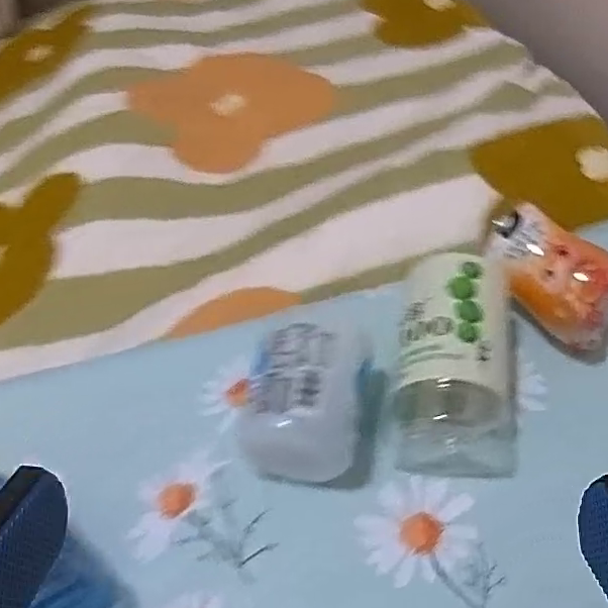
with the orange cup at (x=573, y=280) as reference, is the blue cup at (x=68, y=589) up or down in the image down
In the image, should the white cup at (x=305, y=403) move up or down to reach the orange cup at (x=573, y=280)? up
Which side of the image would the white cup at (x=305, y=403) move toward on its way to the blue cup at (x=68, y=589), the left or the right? left
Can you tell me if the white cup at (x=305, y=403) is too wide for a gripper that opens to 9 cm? no
